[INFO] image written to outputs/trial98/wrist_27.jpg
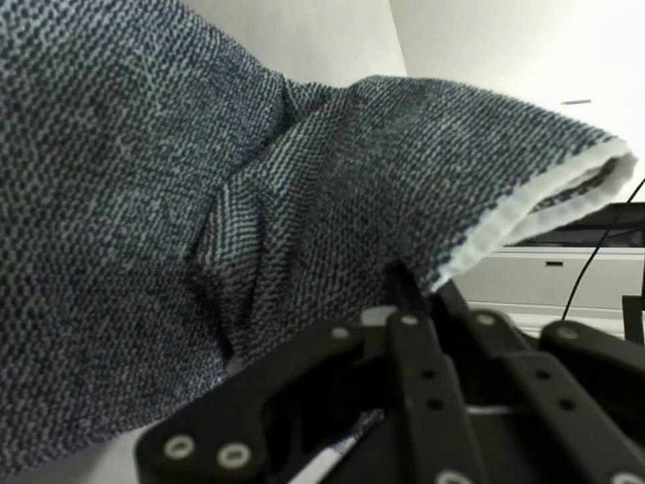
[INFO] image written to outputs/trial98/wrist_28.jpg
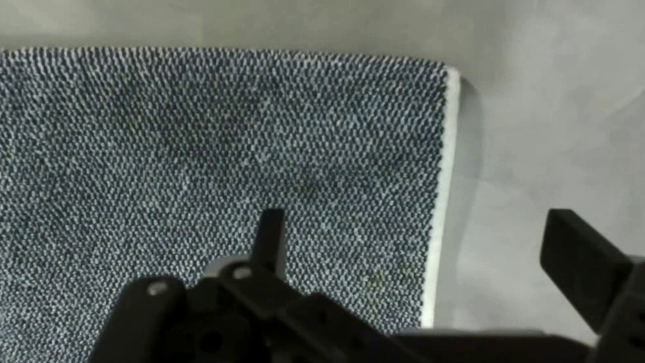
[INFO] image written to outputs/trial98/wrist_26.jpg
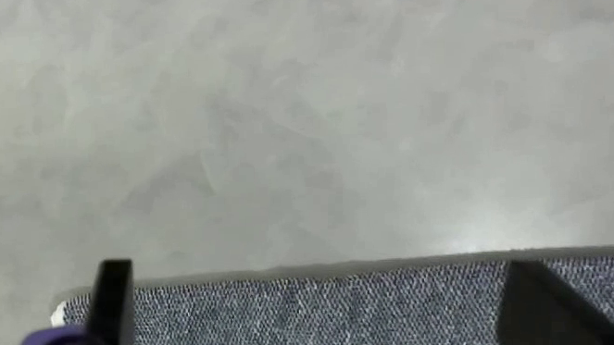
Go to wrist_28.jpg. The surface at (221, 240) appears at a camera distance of 25 cm.
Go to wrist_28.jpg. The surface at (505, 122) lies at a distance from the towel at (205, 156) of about 15 cm.
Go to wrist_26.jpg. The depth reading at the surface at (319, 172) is 48 cm.
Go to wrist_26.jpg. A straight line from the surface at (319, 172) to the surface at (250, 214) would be 6 cm long.
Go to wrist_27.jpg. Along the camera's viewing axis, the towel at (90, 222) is 15 cm out.
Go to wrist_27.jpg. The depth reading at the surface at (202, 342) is 20 cm.
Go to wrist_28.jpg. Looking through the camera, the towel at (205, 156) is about 23 cm away.
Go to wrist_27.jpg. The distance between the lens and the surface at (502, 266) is 354 cm.
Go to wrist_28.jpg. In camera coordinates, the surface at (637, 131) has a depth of 24 cm.
